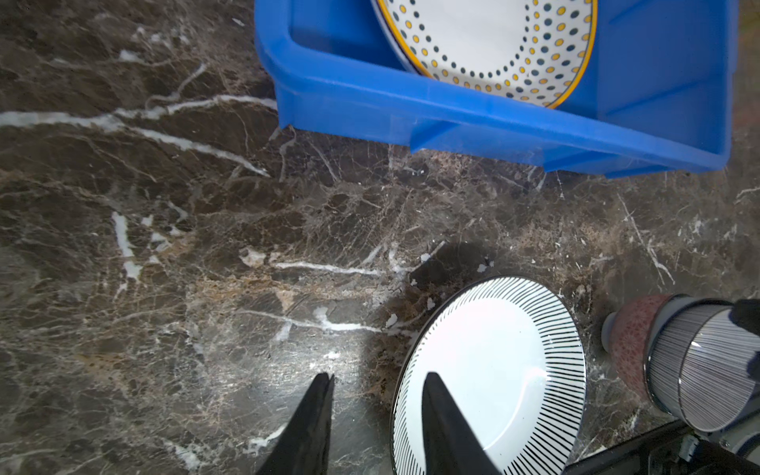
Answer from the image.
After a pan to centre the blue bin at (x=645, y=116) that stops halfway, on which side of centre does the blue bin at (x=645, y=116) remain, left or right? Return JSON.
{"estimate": "right"}
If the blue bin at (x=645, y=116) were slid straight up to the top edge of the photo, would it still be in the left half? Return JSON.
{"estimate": "no"}
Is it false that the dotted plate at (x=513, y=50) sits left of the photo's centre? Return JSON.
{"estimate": "yes"}
